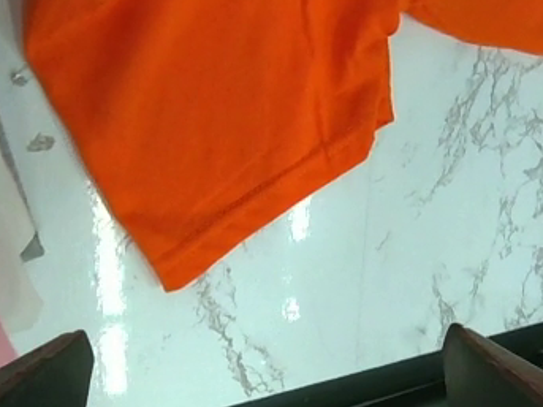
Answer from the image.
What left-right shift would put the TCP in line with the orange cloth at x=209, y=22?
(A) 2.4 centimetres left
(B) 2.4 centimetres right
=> (A)
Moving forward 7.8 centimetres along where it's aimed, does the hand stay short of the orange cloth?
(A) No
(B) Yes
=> (B)
